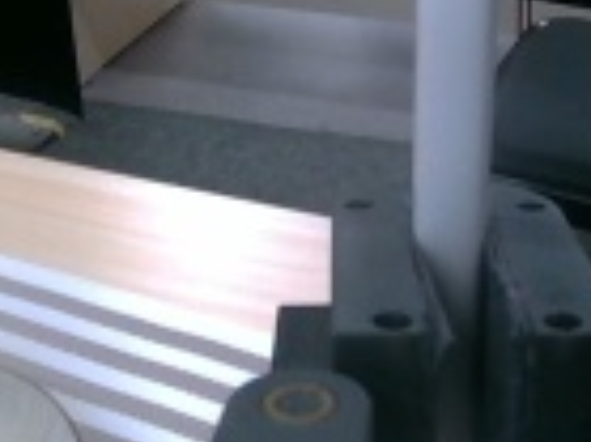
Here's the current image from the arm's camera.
[request] Range to point <180, 295>, in centimetres?
[reply] 49 cm
[request] how far away is point <172, 57> from the camera in this shot
In centimetres, please.
[reply] 214 cm
[request] Tell me which of point <588, 27> and point <265, 303> sits nearer to the lens.
[reply] Point <265, 303>
[request] I need the actual distance from point <172, 57> to point <265, 303>, not the on-screen one. In centimetres, please.
[reply] 173 cm
[request] At what distance from the camera does point <469, 414> appear, in centimetres?
[reply] 9 cm
